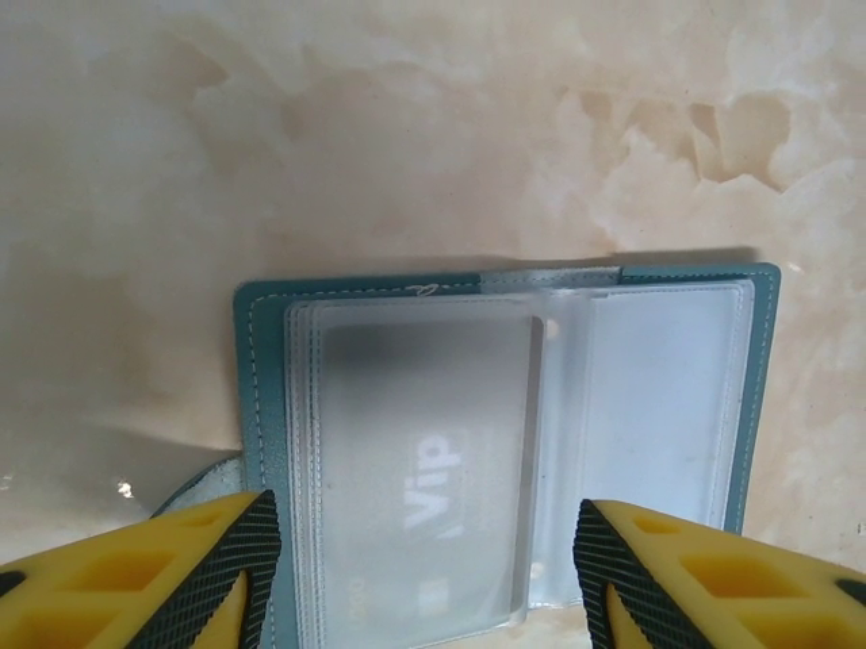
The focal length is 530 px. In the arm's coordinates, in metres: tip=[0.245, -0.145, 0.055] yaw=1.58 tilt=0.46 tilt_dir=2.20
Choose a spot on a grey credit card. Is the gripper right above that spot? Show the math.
Grey credit card: pixel (428, 404)
Where the gripper would land: (373, 448)
Error right in the picture ≈ 0.013 m
Error up in the picture ≈ 0.010 m
Picture right, in the arm's axes = (cos(yaw), sin(yaw)) = (cos(1.58), sin(1.58)) = (-0.009, 1.000)
Picture up, in the arm's axes = (-sin(yaw), cos(yaw)) = (-1.000, -0.009)
Move = error right * picture right + error up * picture up = 0.013 * (-0.009, 1.000) + 0.010 * (-1.000, -0.009) = (-0.010, 0.013) m
Goal = tip + move = (0.245, -0.145) + (-0.010, 0.013) = (0.235, -0.132) m
Distance to move = sqrt((-0.010)^2 + 0.013^2) = 0.016 m
Lined up (within 0.02 m)? 0.016 < 0.02, so yes
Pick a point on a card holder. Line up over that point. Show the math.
Card holder: pixel (455, 422)
Where the gripper would land: (373, 448)
Error right in the picture ≈ 0.021 m
Error up in the picture ≈ 0.005 m
Picture right, in the arm's axes = (cos(yaw), sin(yaw)) = (cos(1.58), sin(1.58)) = (-0.009, 1.000)
Picture up, in the arm's axes = (-sin(yaw), cos(yaw)) = (-1.000, -0.009)
Move = error right * picture right + error up * picture up = 0.021 * (-0.009, 1.000) + 0.005 * (-1.000, -0.009) = (-0.005, 0.021) m
Goal = tip + move = (0.245, -0.145) + (-0.005, 0.021) = (0.240, -0.124) m
Distance to move = sqrt((-0.005)^2 + 0.021^2) = 0.022 m
Lined up already (within 0.02 m)? 0.022 >= 0.02, so no
